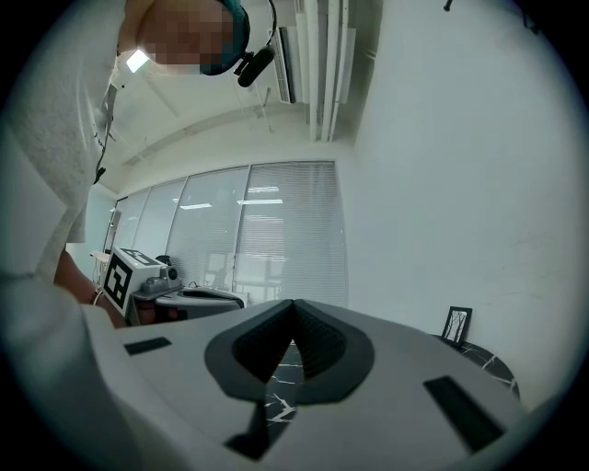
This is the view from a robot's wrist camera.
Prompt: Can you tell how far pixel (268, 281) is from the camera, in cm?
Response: 125.3

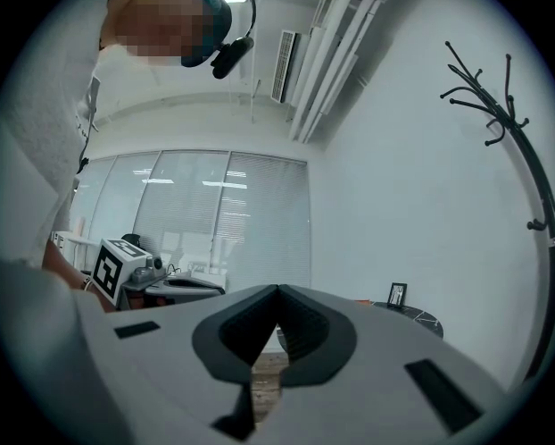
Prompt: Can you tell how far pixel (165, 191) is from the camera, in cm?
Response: 135.8

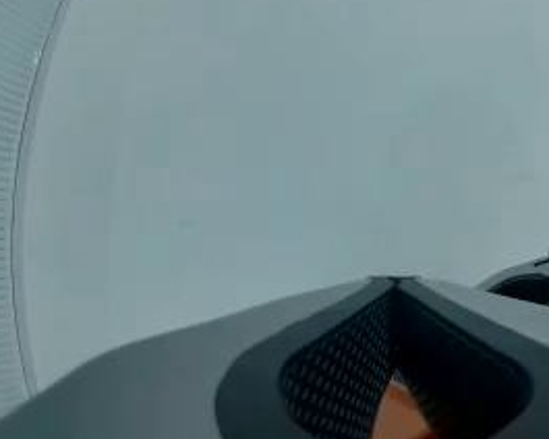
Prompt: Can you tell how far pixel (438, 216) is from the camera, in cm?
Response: 60.2

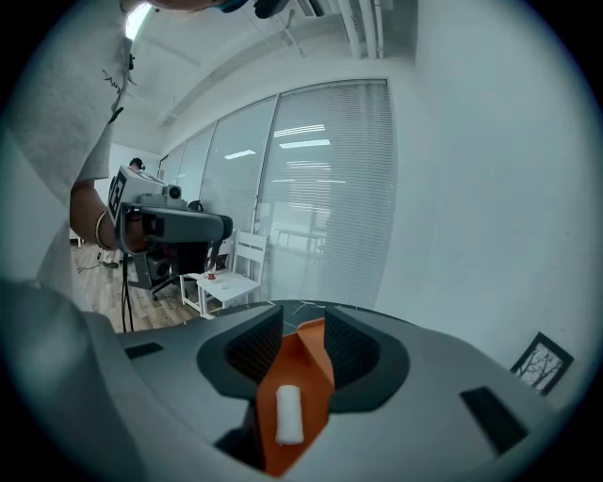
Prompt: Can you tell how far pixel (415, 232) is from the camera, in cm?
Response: 77.4

